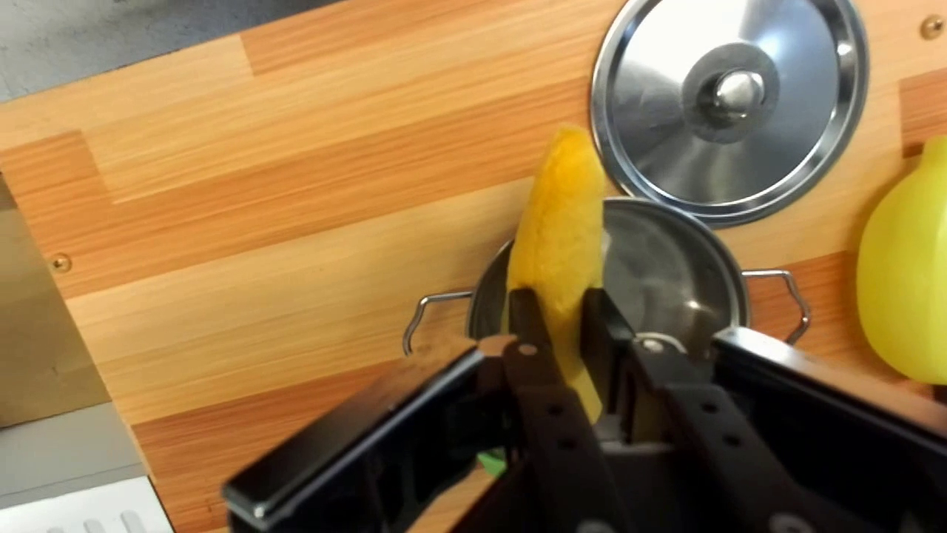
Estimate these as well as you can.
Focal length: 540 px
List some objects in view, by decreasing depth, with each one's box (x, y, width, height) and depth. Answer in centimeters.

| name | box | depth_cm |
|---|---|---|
| stainless steel pot | [402, 198, 409, 157] | 20.7 |
| metal pot lid | [590, 0, 278, 227] | 19.8 |
| yellow plastic bottle | [857, 136, 90, 248] | 19.6 |

